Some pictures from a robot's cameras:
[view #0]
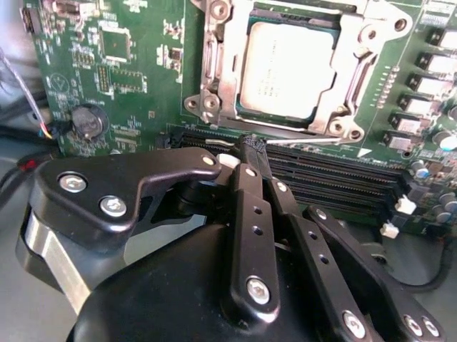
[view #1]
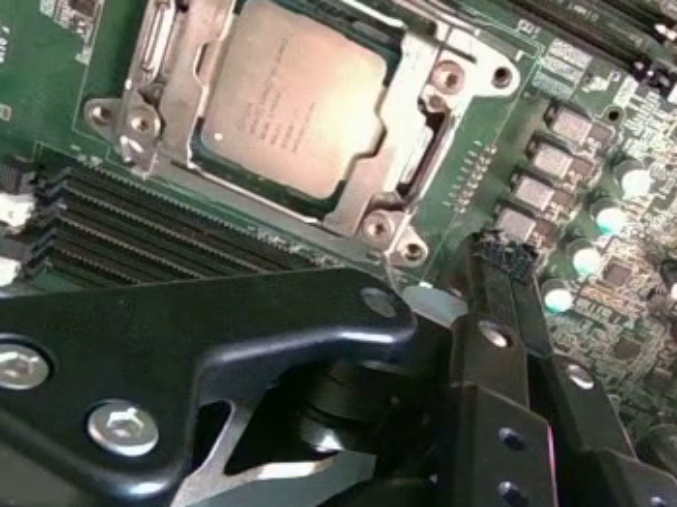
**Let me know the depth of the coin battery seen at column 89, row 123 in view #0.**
Close to 178 mm.

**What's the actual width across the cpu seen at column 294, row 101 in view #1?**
Something like 45 mm.

